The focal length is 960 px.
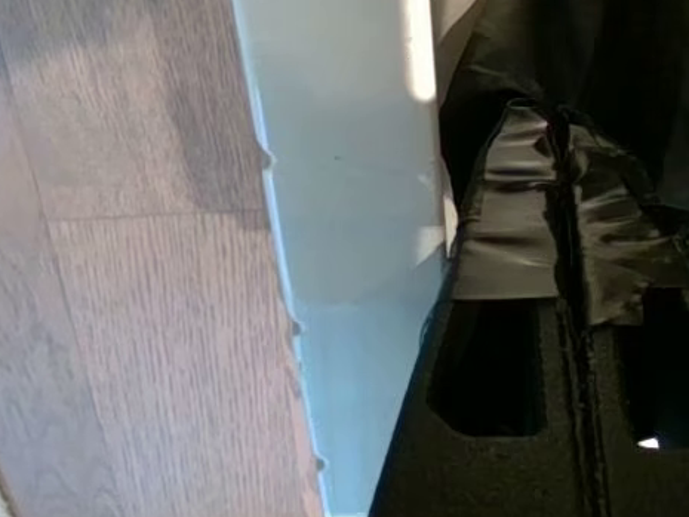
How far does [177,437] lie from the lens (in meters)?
0.683

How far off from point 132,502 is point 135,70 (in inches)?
13.17

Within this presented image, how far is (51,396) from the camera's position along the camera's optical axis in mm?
660

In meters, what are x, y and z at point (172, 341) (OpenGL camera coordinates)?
(-0.109, -0.053, -0.638)

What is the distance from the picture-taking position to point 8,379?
0.652 m

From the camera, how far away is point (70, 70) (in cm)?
53.4

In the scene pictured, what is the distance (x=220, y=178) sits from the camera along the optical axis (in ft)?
1.878

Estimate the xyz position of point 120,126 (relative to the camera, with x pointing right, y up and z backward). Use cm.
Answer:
(-12.5, 7.5, -55.3)

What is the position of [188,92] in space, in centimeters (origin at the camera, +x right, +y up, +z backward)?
(-8.6, 9.3, -54.2)

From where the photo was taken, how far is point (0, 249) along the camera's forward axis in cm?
59.7

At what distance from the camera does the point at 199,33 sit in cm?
52.3

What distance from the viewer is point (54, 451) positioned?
2.256ft

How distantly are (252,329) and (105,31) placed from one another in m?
0.214

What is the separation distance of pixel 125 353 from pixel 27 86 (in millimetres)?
189

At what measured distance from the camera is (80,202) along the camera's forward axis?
1.904ft
